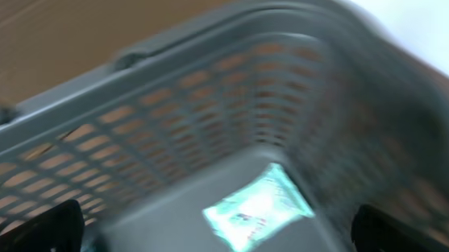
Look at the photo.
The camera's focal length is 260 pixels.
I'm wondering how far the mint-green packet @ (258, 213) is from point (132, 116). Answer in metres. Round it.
0.23

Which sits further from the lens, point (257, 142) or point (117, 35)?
point (117, 35)

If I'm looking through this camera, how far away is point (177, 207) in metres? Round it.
0.39

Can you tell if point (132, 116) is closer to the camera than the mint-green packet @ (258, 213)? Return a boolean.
true

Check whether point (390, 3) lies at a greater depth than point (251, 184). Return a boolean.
true

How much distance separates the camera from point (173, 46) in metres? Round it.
0.18

